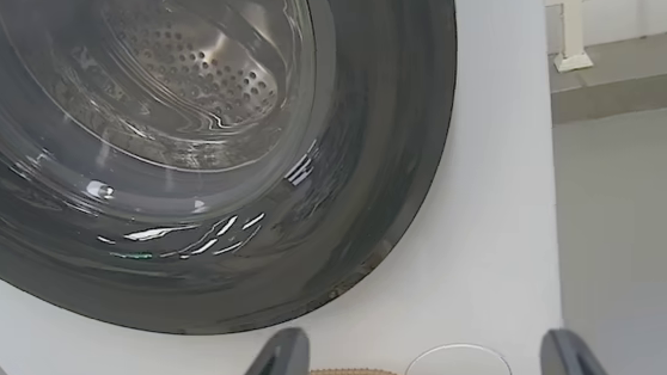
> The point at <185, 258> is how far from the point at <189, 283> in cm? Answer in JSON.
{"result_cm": 2.1}
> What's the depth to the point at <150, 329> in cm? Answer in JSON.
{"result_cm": 51.5}
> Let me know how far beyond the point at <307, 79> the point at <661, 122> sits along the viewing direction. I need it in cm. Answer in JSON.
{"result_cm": 62.4}
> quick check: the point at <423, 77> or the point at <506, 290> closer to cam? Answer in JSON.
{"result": "point at <423, 77>"}
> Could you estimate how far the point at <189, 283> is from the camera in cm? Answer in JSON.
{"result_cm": 48.5}
